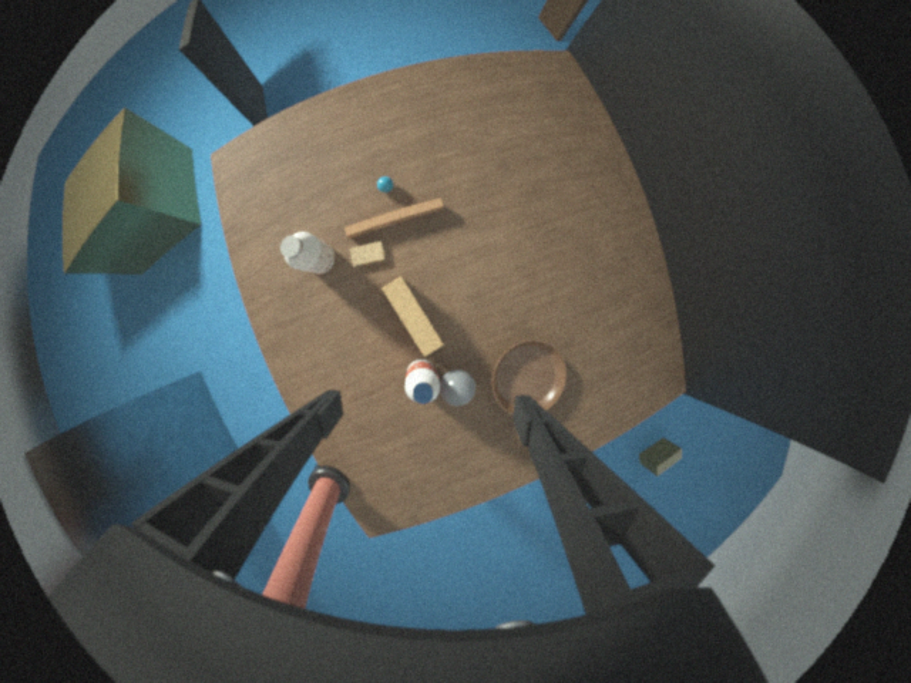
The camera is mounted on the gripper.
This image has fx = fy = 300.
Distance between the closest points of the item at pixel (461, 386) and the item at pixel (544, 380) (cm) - 3.2 centimetres
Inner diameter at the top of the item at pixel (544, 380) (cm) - 14.3 centimetres
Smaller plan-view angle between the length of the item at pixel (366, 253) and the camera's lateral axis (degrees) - 11°
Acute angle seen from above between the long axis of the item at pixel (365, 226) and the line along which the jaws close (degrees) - 18°
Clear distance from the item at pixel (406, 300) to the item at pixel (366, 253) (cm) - 4.5 centimetres
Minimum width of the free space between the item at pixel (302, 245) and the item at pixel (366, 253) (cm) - 3.1 centimetres
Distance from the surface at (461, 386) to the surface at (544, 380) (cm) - 17.8 centimetres
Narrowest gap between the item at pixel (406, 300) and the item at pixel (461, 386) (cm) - 5.1 centimetres
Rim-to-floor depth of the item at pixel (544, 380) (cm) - 2.1 centimetres
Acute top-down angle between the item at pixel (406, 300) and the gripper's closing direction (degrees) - 58°
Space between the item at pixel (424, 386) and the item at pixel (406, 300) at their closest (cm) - 1.8 centimetres
